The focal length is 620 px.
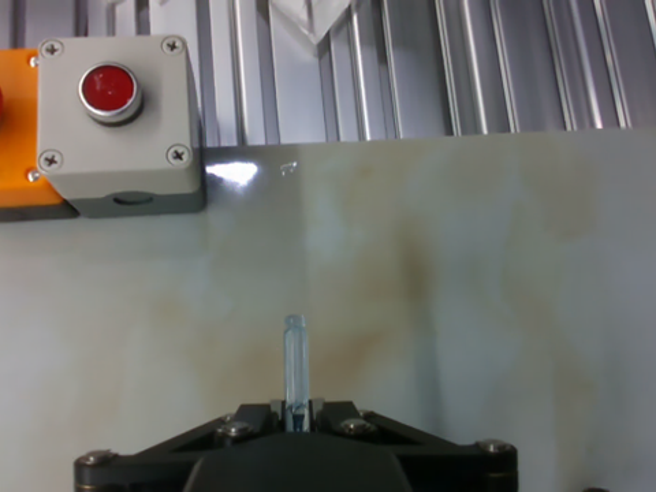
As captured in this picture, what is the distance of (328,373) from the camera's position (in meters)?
0.371

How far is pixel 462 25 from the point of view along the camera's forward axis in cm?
43.4

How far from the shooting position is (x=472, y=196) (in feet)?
1.331

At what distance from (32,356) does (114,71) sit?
17.2 cm

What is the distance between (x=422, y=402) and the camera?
1.227ft

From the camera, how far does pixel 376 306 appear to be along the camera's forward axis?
0.383 metres

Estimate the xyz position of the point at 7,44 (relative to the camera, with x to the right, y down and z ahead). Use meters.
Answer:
(-0.206, -0.129, 0.391)

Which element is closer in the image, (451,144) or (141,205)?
(141,205)

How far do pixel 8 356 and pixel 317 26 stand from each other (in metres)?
0.283

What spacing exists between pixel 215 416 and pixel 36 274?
135 mm

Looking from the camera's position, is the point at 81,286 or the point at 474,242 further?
the point at 474,242

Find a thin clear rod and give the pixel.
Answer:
(295, 358)

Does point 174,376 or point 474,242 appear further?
point 474,242

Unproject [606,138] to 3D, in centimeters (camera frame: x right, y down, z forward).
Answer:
(18.8, -7.3, 42.6)

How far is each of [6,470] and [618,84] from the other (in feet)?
1.506

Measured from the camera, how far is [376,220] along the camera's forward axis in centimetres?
39.5

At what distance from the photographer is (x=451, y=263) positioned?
394mm

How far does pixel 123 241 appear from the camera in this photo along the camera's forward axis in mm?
372
